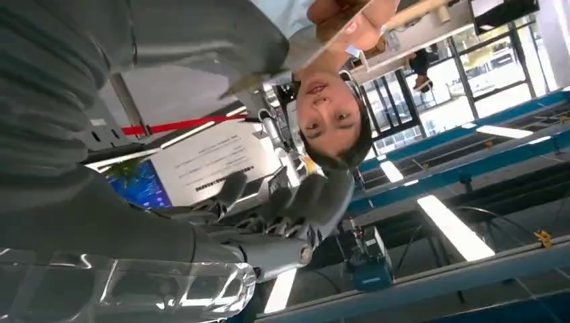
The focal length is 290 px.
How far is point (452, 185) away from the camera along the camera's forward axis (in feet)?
9.83

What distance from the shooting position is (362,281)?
5.632 ft

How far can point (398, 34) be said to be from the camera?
7.550 ft

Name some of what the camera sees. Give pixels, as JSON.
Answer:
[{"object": "card", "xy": [322, 44]}]

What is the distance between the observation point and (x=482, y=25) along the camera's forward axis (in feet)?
6.63

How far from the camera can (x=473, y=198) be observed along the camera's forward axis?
2.71m

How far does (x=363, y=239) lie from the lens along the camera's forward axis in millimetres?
1734

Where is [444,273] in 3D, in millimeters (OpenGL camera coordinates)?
(987, -682, -1788)

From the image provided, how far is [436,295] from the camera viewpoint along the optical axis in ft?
5.91

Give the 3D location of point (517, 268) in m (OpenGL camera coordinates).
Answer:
(1.326, -0.603, -1.647)

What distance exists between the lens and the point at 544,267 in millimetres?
1604
